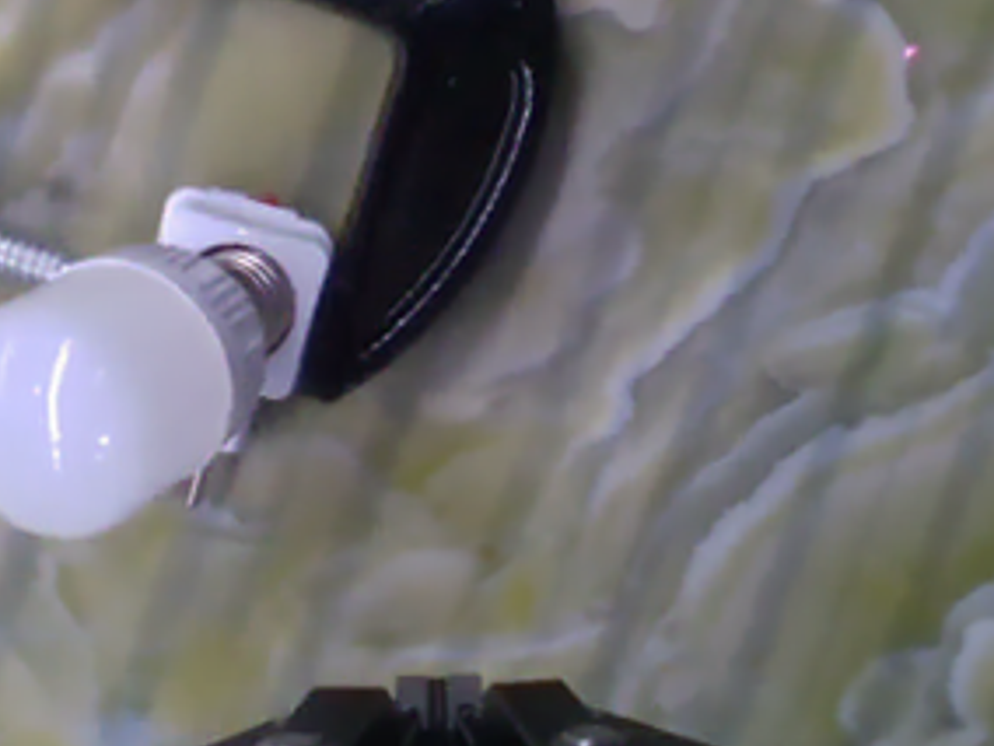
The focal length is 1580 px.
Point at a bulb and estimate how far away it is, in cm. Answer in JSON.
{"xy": [103, 373], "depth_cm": 29.5}
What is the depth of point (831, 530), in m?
0.443
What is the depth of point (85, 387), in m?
0.294
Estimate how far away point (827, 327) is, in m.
0.436
